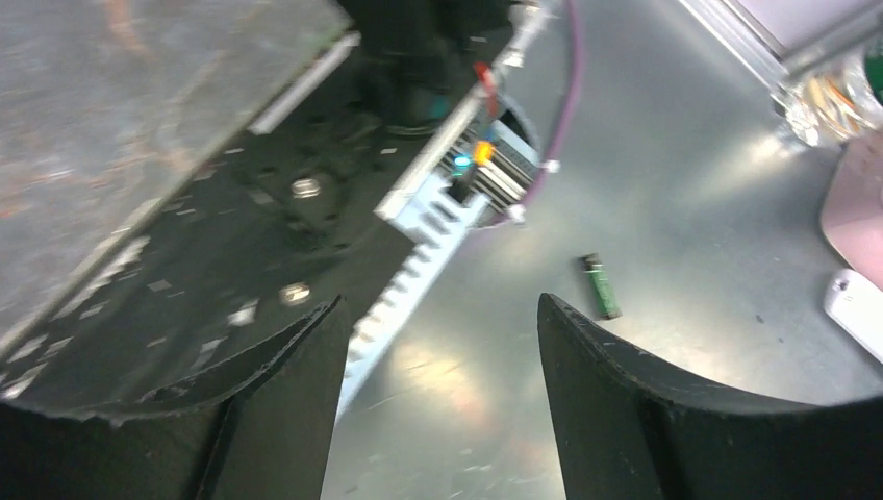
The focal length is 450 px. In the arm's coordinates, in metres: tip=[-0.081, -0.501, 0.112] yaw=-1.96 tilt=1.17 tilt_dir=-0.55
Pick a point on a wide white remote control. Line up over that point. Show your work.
Wide white remote control: at (854, 297)
Spot straight below the gripper: (380, 332)
Offset right in the image ≈ 0.375 m
Offset up in the image ≈ 0.032 m
Image right, in the arm's axes = (cos(yaw), sin(yaw)) = (cos(-1.96), sin(-1.96)) = (-0.379, -0.925)
Image up, in the arm's axes = (-sin(yaw), cos(yaw)) = (0.925, -0.379)
Move = offset right × image right + offset up × image up = 0.375 × (-0.379, -0.925) + 0.032 × (0.925, -0.379) = (-0.113, -0.359) m
Target = tip + move = (-0.081, -0.501) + (-0.113, -0.359) = (-0.194, -0.860) m
Distance to move = √((-0.113)² + (-0.359)²) = 0.376 m
Lined up before moving (within 0.02 m)? 0.376 ≥ 0.02, so no
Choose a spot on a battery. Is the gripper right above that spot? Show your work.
Battery: at (593, 268)
Spot straight below the gripper: (380, 332)
Offset right in the image ≈ 0.134 m
Offset up in the image ≈ 0.042 m
Image right, in the arm's axes = (cos(yaw), sin(yaw)) = (cos(-1.96), sin(-1.96)) = (-0.379, -0.925)
Image up, in the arm's axes = (-sin(yaw), cos(yaw)) = (0.925, -0.379)
Move = offset right × image right + offset up × image up = 0.134 × (-0.379, -0.925) + 0.042 × (0.925, -0.379) = (-0.012, -0.140) m
Target = tip + move = (-0.081, -0.501) + (-0.012, -0.140) = (-0.093, -0.641) m
Distance to move = √((-0.012)² + (-0.140)²) = 0.141 m
Lined up (within 0.02 m)? 0.141 ≥ 0.02, so no
